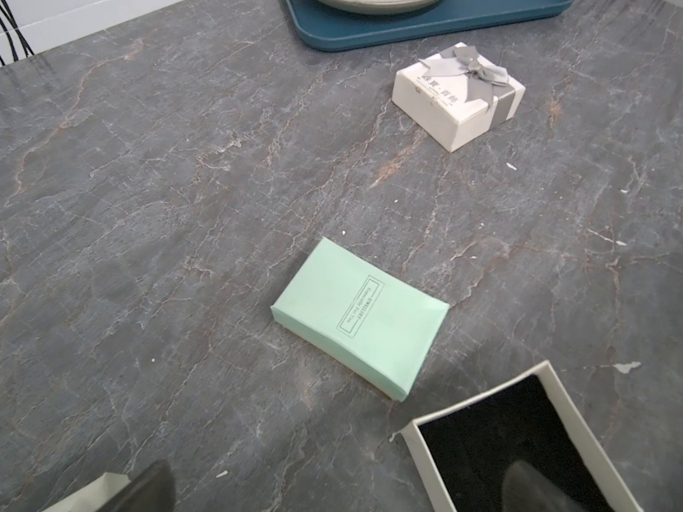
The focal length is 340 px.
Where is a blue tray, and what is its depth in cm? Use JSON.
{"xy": [483, 2], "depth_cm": 37.5}
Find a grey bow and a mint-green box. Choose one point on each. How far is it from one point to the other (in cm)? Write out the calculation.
Grey bow: pixel (460, 57), depth ~ 28.5 cm
Mint-green box: pixel (365, 317), depth ~ 17.6 cm
Difference in the image plane ~ 21.1 cm
Depth difference = 28.5 - 17.6 = 10.9 cm
Straight-line distance = sqrt(difference in the image plane**2 + depth difference**2) = sqrt(21.1**2 + 10.9**2) = 23.7 cm
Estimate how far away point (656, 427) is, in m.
0.181
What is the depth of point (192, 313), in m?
0.208
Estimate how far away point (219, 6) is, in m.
0.375
